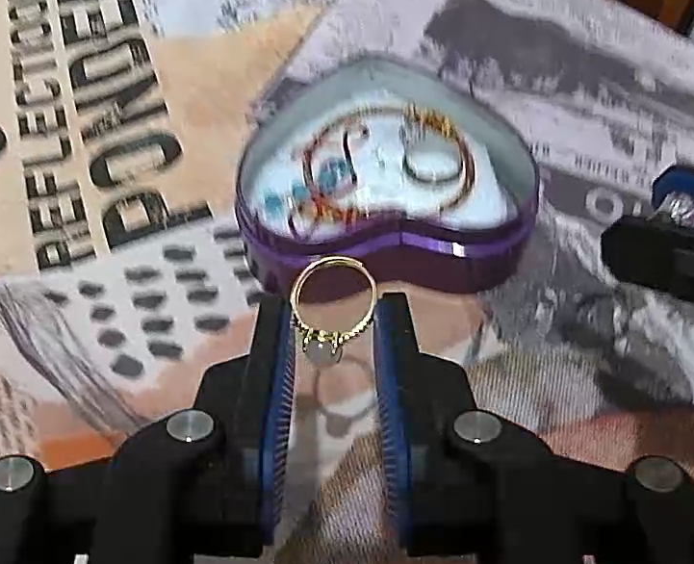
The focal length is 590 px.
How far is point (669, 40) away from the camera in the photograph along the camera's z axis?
0.980ft

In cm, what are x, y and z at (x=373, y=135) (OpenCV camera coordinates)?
(1.0, -5.4, 21.2)

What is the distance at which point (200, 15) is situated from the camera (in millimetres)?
274

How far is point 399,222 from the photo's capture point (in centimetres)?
17.7

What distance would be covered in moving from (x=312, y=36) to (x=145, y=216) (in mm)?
130

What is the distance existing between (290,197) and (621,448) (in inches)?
5.45

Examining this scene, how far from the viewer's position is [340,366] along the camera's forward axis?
0.615ft

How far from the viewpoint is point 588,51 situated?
27.9 centimetres

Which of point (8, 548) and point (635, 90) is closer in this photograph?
point (8, 548)

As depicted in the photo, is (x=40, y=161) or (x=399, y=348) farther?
(x=40, y=161)

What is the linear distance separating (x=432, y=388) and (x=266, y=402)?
2.6cm

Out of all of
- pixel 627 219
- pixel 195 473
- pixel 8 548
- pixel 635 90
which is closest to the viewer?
pixel 8 548

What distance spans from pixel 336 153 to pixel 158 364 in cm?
9.6

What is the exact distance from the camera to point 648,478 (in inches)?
2.80

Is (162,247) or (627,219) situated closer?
(627,219)

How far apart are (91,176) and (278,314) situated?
0.153m

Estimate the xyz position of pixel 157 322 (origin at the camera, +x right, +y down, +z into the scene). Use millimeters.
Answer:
(-63, 15, 192)

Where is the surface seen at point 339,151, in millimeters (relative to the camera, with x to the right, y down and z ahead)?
(-3, -47, 209)

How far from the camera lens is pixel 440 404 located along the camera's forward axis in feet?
0.298

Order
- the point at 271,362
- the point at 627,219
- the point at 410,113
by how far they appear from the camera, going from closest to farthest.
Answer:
the point at 271,362
the point at 627,219
the point at 410,113

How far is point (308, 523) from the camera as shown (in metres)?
0.154

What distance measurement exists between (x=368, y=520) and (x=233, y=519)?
0.309 ft

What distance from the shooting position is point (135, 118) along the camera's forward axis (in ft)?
0.797
